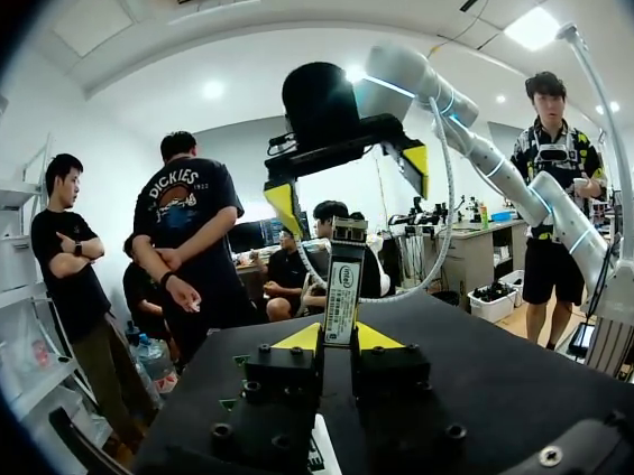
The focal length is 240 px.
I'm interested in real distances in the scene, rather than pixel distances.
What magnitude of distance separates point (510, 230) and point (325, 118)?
2448 mm

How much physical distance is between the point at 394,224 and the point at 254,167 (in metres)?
1.916

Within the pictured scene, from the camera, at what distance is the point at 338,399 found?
0.309m

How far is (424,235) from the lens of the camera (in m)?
2.245

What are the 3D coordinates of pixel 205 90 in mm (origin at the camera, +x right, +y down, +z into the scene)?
(-1359, -1729, 2179)

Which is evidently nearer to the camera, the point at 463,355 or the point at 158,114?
the point at 463,355

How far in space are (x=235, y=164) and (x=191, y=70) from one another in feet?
4.656

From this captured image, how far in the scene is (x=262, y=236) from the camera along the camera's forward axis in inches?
117.97

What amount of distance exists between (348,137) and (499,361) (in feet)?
1.354

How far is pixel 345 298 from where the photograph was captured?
10.0 cm

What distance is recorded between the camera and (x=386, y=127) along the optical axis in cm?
19.9

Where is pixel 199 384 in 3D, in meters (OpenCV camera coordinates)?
(-0.248, 0.299, 0.370)

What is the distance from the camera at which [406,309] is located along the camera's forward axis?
0.590 metres

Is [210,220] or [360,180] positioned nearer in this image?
[210,220]

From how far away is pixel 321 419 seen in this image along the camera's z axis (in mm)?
264

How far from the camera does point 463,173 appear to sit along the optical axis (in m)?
2.899

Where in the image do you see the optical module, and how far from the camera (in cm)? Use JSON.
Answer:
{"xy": [340, 283], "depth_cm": 10.0}

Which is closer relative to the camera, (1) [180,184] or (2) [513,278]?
(1) [180,184]
